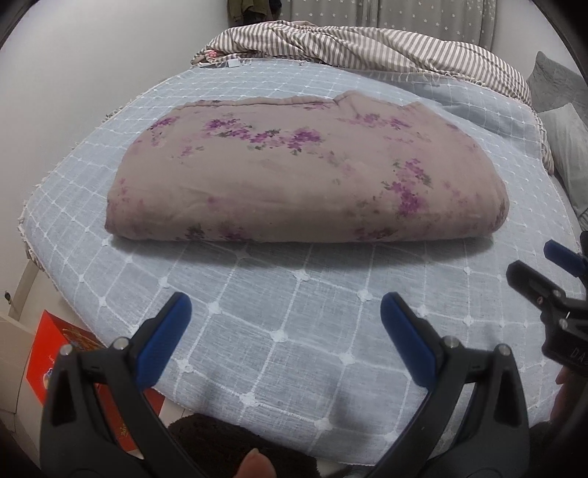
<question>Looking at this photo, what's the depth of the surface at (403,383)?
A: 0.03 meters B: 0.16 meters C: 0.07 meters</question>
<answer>B: 0.16 meters</answer>
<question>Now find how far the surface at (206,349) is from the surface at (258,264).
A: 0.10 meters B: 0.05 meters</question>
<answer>A: 0.10 meters</answer>
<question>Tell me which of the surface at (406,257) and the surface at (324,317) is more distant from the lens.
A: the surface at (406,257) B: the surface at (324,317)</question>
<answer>A: the surface at (406,257)</answer>
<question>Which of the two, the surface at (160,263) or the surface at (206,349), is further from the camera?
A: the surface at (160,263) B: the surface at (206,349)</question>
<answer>A: the surface at (160,263)</answer>
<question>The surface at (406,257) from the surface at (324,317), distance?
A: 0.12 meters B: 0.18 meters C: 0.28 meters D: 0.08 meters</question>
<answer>A: 0.12 meters</answer>
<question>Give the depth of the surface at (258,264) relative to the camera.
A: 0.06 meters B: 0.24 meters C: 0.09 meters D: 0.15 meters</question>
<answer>B: 0.24 meters</answer>
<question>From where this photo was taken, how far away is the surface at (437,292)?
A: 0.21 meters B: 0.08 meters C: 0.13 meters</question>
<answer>A: 0.21 meters</answer>
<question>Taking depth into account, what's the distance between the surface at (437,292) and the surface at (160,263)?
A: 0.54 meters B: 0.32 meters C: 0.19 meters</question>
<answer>B: 0.32 meters</answer>
